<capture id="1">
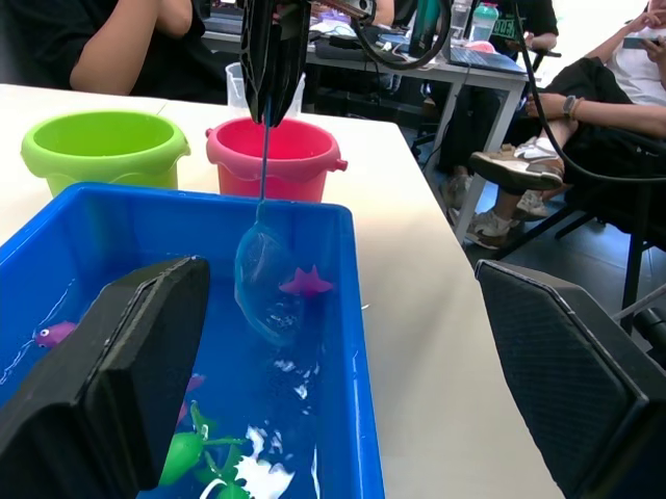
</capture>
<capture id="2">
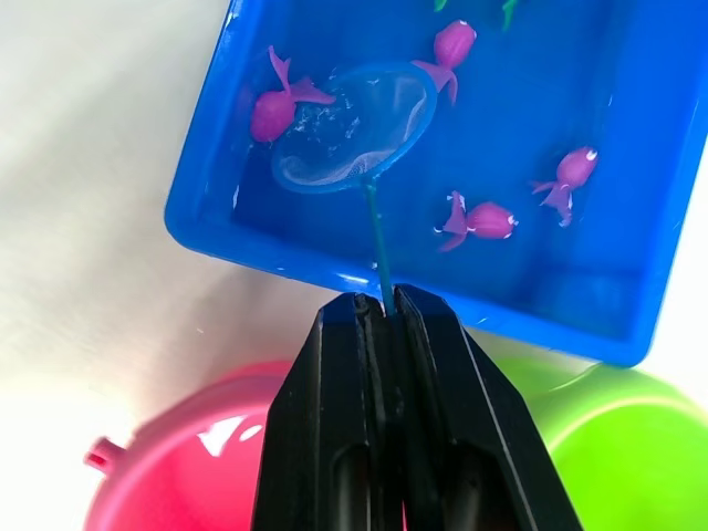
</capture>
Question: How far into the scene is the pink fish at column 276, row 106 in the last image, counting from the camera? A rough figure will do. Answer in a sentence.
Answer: It's roughly 0.19 m from the lens.

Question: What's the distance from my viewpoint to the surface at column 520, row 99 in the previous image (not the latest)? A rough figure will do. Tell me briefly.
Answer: Estimated at 1.29 m.

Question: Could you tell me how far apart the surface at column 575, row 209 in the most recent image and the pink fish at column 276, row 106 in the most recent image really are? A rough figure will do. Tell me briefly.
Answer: Approximately 0.15 m.

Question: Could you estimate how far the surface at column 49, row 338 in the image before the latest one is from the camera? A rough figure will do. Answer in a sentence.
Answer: Its depth is about 0.23 m.

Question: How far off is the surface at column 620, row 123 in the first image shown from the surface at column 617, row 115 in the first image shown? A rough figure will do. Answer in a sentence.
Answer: It comes to 0.02 m.

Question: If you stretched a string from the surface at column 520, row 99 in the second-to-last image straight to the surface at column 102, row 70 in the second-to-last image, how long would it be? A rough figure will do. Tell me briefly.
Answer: ~1.17 m

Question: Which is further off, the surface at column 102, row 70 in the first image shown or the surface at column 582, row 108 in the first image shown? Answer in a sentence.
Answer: The farther one is the surface at column 582, row 108 in the first image shown.

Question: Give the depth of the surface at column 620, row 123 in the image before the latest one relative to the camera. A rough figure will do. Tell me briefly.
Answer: 1.06 m from the camera.

